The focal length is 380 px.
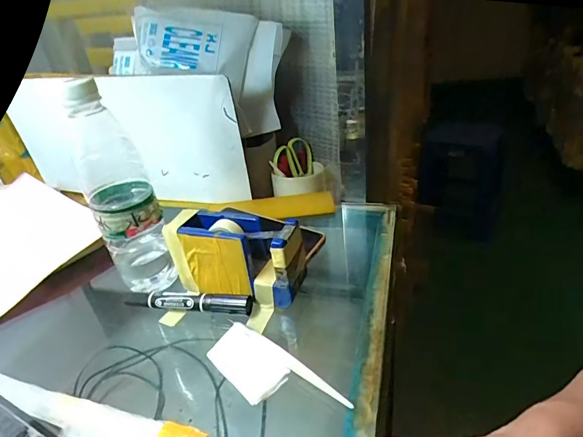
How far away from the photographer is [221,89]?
49.0 cm

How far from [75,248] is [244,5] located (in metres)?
0.43

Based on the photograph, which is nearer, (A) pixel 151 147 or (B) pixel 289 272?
(B) pixel 289 272

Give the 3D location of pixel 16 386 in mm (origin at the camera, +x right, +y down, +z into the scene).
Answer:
(-241, 147, 333)

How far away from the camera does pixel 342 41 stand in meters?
0.46

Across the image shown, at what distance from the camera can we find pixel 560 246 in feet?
5.36

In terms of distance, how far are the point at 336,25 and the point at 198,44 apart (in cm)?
19.2

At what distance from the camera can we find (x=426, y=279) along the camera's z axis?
1.66 m

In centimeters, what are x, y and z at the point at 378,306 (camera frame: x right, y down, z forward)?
(8.6, 8.7, 37.5)

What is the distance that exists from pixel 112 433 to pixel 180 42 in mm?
464

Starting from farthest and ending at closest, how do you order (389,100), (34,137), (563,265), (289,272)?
(563,265), (389,100), (34,137), (289,272)

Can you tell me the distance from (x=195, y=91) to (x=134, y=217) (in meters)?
0.21

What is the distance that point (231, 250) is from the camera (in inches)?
14.34

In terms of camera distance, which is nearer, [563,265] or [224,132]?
[224,132]

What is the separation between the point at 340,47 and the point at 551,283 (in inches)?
70.35

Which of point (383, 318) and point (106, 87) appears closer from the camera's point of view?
point (383, 318)

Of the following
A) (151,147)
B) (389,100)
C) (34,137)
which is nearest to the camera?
(151,147)

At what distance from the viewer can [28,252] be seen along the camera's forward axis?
0.49 metres

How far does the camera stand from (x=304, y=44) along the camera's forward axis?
0.55 metres

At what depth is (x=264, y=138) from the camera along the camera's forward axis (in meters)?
0.61

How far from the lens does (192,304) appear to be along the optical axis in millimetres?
385

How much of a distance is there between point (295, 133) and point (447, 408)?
4.129 ft

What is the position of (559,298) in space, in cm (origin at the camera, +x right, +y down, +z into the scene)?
(125.6, 37.3, 177.8)
